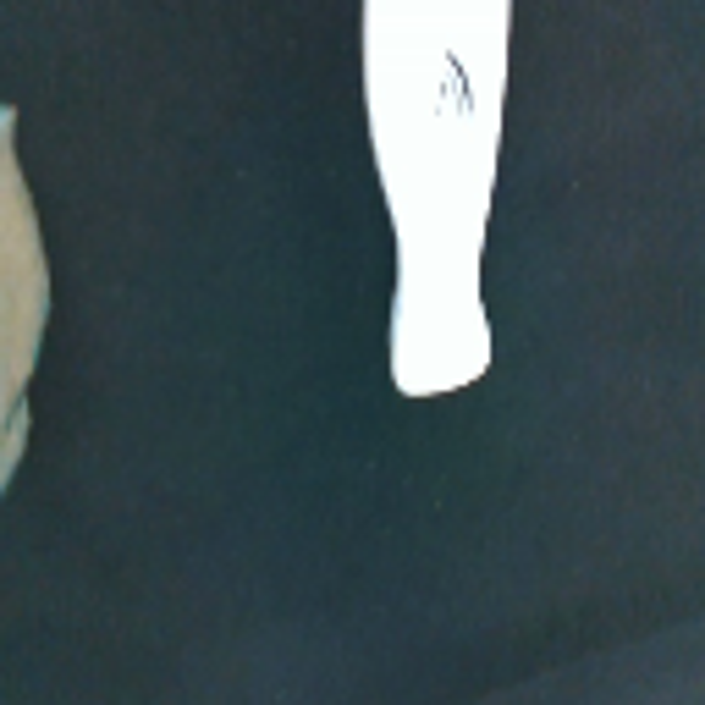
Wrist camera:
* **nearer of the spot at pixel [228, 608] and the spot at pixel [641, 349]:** the spot at pixel [641, 349]
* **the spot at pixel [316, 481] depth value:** 19 cm
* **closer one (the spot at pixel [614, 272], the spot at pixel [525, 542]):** the spot at pixel [614, 272]
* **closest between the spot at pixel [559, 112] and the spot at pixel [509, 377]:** the spot at pixel [559, 112]
